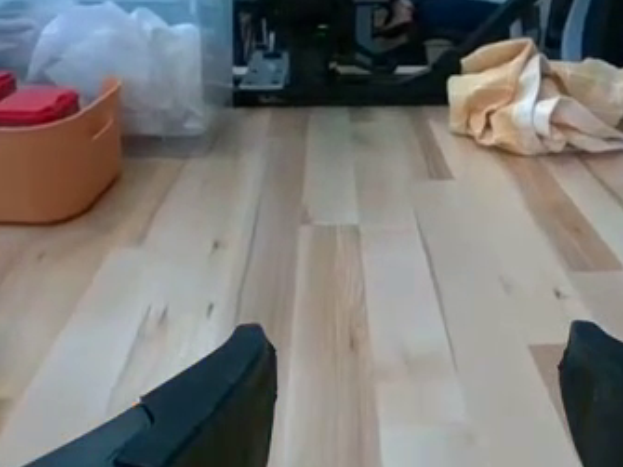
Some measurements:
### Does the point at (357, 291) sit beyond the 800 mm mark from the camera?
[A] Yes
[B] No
B

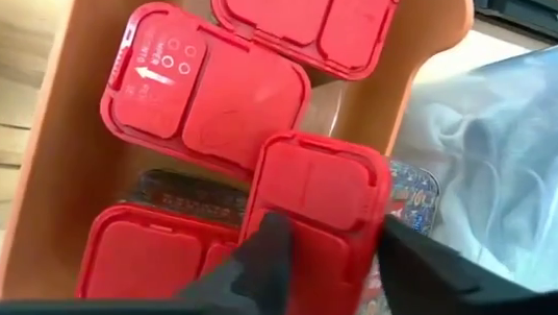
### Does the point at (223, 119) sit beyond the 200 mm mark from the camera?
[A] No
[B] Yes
A

